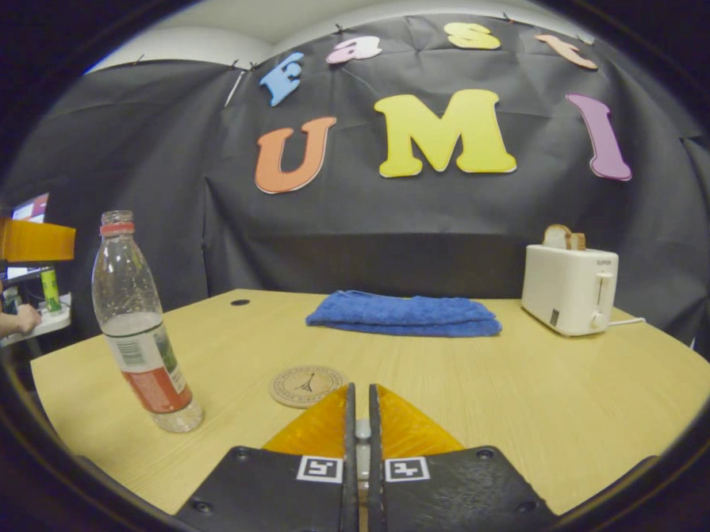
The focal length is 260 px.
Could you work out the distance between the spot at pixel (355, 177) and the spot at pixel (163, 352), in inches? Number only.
25.4

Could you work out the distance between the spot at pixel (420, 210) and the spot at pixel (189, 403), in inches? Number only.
24.2

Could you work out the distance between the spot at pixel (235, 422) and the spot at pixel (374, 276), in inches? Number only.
21.0

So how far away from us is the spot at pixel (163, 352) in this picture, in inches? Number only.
6.4

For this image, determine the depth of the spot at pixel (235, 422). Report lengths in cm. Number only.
18.9

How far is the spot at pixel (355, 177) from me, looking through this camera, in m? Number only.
0.674

